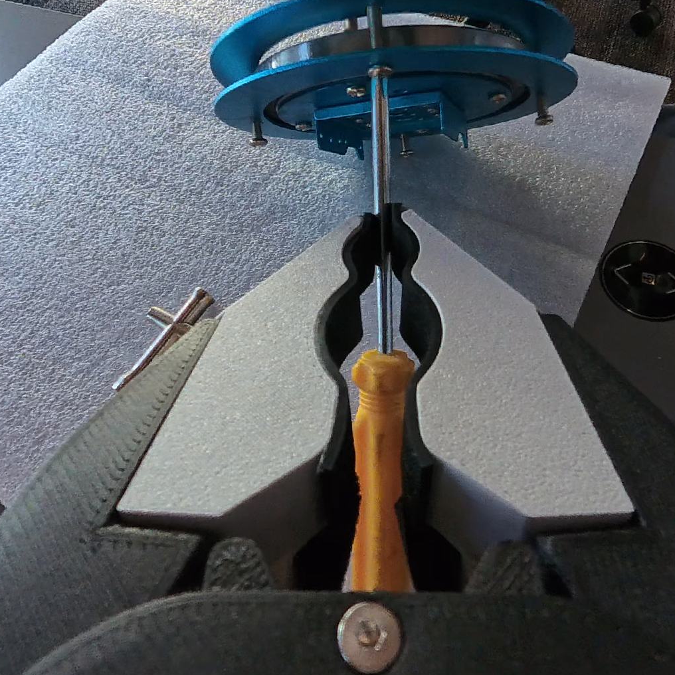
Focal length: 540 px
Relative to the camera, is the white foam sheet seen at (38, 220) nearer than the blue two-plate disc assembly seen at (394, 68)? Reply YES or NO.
NO.
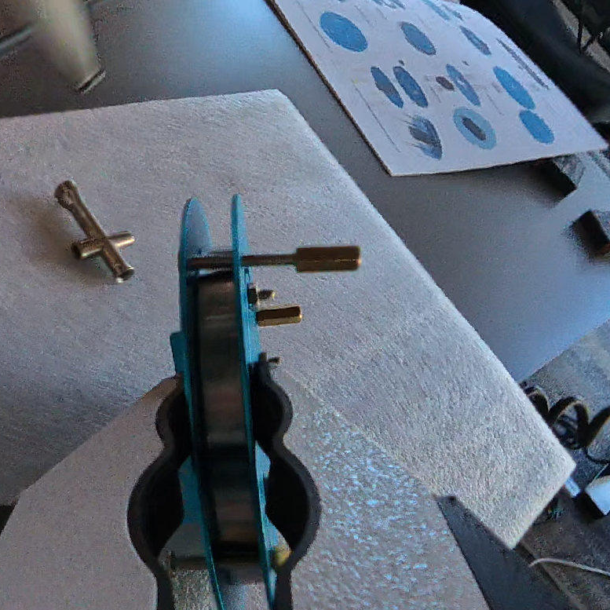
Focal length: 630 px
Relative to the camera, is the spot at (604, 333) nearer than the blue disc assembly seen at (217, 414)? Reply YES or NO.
NO.
